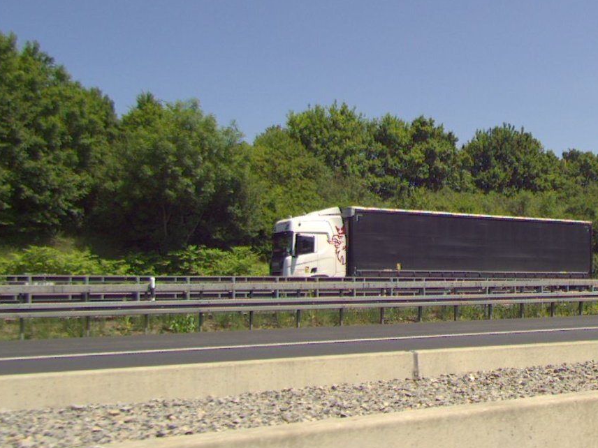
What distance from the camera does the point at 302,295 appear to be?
1921cm

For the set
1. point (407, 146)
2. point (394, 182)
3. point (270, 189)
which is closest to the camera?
point (270, 189)

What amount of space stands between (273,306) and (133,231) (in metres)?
20.8

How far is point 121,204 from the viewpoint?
38.1 metres

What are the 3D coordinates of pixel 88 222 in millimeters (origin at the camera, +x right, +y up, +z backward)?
(-11555, 60, -41383)

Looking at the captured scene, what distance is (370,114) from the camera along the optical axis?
55.6m

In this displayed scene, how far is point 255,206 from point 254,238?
2.21 meters

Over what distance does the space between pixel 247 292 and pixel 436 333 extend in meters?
7.99

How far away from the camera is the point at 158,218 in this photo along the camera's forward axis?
1561 inches

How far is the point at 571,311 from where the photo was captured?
69.1 feet

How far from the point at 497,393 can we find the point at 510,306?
21039 millimetres

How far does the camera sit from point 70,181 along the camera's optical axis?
38.9 m

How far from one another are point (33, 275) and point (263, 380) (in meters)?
15.9

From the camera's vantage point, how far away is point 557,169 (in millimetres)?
63032

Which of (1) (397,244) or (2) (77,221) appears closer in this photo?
(1) (397,244)

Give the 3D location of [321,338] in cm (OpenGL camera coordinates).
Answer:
(50, -229, -1439)

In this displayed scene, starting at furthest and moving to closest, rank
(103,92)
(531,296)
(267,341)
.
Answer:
(103,92), (531,296), (267,341)

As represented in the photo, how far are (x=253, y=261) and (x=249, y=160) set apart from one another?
7705mm

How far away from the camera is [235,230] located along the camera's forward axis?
134ft

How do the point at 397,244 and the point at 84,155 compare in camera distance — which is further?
the point at 84,155

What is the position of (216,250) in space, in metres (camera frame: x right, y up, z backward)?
(-4.61, -1.51, -41.29)

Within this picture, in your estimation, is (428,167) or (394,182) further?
(394,182)

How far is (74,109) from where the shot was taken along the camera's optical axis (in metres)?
40.3
